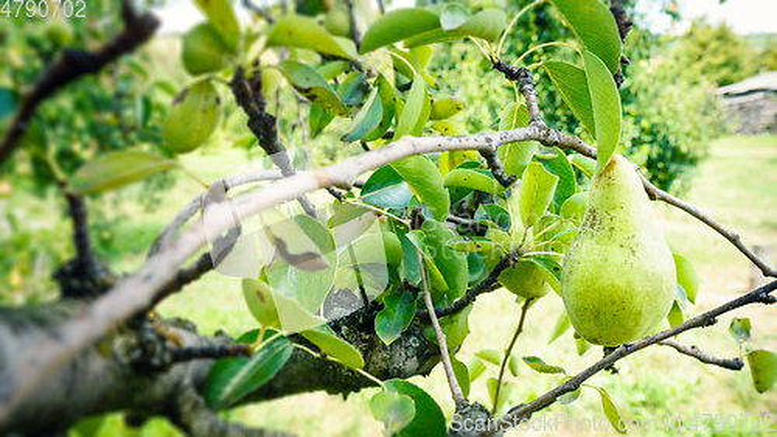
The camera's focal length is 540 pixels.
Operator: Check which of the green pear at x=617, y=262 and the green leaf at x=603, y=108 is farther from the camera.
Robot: the green pear
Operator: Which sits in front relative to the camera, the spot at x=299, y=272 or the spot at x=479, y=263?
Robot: the spot at x=299, y=272
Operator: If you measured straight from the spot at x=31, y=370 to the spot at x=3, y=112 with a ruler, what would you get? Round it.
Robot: 3 inches
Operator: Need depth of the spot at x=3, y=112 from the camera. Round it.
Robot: 6 inches
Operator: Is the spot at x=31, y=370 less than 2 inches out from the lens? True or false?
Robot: false
